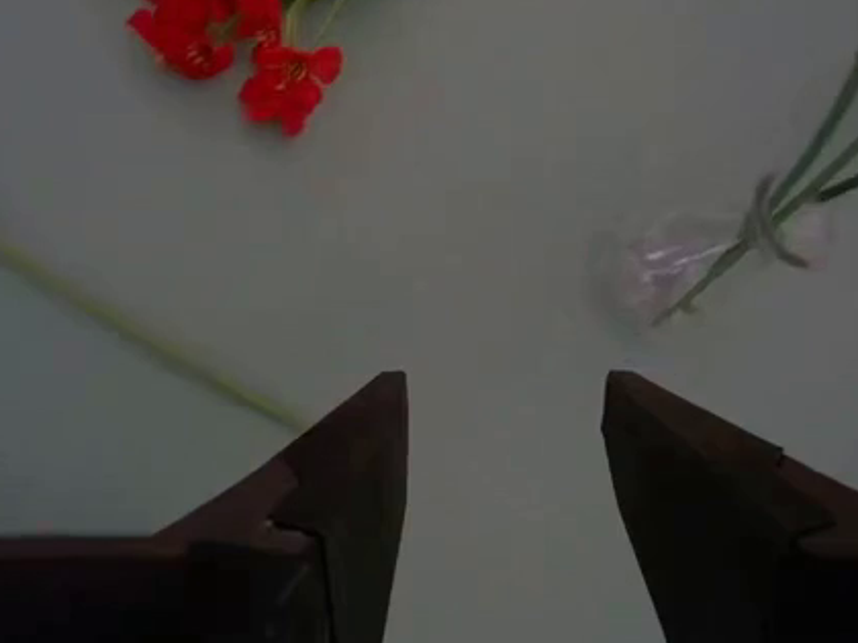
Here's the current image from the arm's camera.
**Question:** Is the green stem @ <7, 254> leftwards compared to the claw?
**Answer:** Yes.

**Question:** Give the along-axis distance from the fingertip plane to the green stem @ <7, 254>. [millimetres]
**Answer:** Around 141mm.

